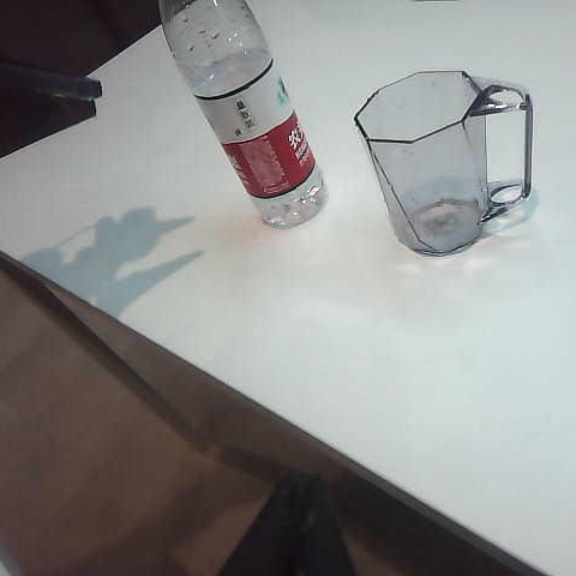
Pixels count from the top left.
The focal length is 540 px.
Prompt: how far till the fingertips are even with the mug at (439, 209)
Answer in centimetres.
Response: I'd say 27.2 centimetres.

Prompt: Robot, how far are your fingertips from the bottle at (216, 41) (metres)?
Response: Distance is 0.335 metres.

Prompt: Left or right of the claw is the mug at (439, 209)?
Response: Hmm, right.

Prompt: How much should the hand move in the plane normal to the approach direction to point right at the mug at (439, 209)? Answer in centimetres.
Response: Move 5.9 centimetres right and 6.3 centimetres down.

